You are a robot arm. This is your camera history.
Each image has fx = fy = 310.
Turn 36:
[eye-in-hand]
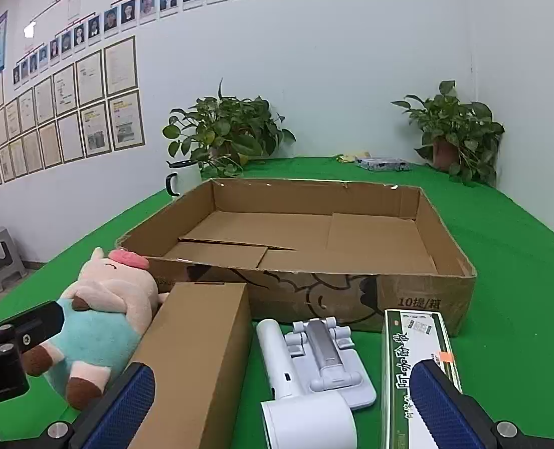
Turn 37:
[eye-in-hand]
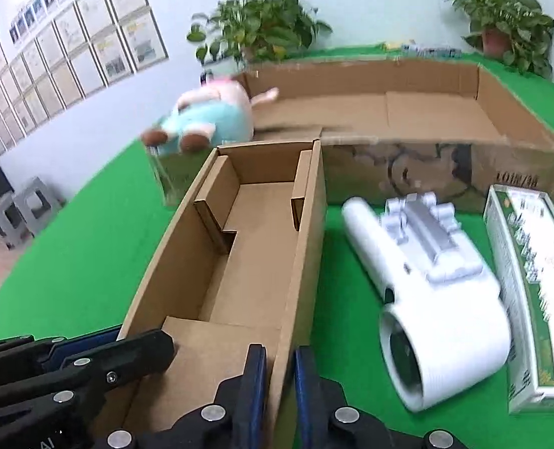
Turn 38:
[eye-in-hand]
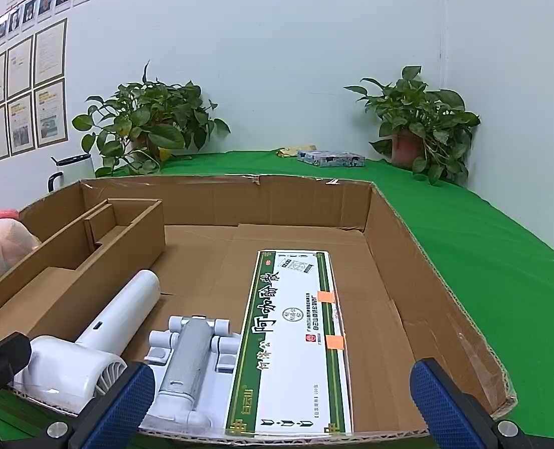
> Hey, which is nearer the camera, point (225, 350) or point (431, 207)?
The nearer one is point (225, 350).
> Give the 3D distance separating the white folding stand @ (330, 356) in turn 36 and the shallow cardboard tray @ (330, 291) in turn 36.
roughly 7.0 cm
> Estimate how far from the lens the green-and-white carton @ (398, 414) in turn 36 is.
Estimated at 17.3 cm.
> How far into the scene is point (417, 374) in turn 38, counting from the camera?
The depth is 9.1 cm.
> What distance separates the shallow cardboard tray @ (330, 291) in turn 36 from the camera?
Estimated at 30.2 cm.
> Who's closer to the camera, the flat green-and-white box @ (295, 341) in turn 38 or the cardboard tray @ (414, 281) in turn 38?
I'd say the flat green-and-white box.
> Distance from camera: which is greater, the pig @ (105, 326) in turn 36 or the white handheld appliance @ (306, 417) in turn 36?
The pig is further.
